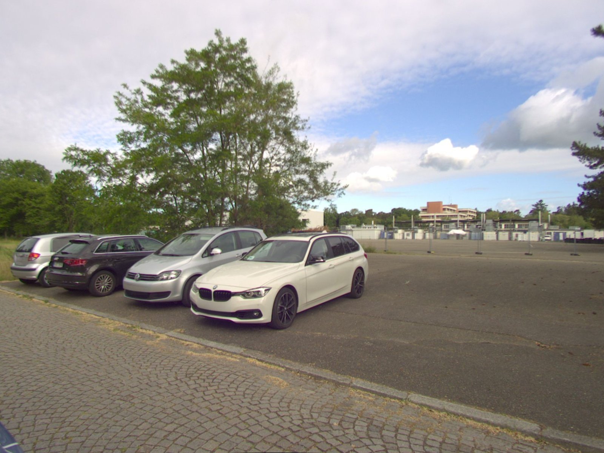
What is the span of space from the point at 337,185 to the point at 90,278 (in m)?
12.9

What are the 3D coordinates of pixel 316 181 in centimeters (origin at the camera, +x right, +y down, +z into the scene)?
(74, -219, 1905)

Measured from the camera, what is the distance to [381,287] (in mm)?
9237

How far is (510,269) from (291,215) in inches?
482

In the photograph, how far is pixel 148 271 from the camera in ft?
23.8

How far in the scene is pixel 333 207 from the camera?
19460 mm

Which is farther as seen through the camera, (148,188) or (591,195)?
(591,195)

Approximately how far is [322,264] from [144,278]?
11.6ft

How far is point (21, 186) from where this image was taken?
65.7m

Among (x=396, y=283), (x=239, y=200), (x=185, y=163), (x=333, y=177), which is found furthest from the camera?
(x=333, y=177)

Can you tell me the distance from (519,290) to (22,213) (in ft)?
271

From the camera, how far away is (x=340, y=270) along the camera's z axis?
24.7ft

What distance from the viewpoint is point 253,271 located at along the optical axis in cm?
597

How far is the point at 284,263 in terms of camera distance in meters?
6.34

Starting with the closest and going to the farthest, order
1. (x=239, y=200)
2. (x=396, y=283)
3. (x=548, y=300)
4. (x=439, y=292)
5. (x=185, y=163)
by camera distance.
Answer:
(x=548, y=300) < (x=439, y=292) < (x=396, y=283) < (x=185, y=163) < (x=239, y=200)

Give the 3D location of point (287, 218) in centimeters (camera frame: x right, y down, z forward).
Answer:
(-89, -50, 2236)

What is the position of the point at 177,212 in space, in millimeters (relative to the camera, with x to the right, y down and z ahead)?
(-5481, -588, 16253)

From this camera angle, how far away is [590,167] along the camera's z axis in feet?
130

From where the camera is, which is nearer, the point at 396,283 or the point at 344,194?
the point at 396,283

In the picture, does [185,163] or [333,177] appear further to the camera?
[333,177]

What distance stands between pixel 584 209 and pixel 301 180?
37.3 m

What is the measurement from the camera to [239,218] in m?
18.5

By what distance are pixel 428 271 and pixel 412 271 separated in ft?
1.78
